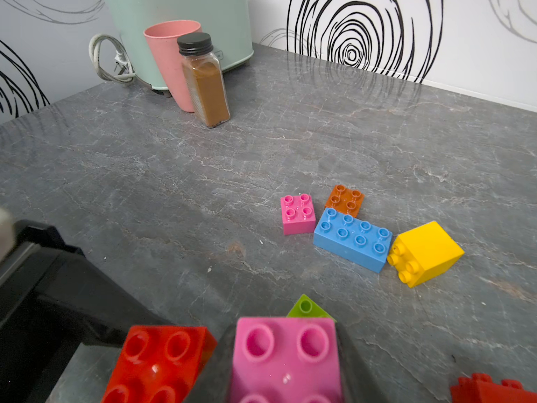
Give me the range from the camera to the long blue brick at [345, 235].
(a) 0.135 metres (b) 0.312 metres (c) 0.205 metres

c

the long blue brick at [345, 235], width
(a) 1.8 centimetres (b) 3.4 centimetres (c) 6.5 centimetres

b

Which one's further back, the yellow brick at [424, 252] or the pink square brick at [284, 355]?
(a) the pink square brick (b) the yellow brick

b

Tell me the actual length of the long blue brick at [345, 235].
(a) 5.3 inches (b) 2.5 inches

b

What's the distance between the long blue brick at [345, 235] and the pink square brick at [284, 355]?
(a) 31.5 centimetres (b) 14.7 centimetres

b

